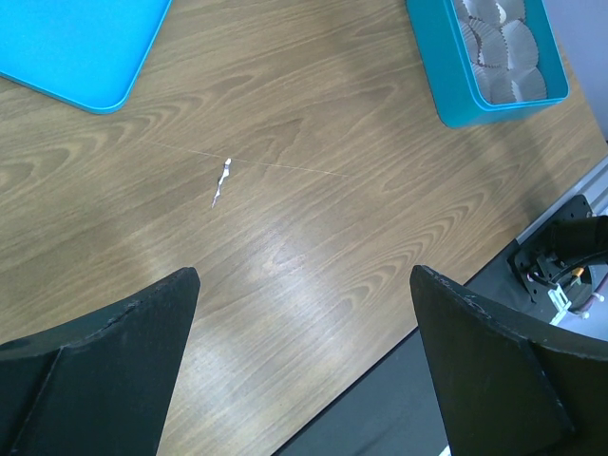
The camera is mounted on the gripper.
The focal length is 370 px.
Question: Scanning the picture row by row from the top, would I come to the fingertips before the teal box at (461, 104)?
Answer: No.

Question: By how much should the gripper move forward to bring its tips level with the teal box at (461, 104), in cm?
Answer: 30.8 cm.

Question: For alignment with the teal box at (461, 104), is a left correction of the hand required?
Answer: No.

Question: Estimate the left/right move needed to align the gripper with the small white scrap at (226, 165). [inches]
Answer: Left by 2.8 in.

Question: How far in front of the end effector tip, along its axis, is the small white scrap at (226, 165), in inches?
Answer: 7.2 in.

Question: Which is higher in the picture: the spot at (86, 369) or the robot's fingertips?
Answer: The robot's fingertips.

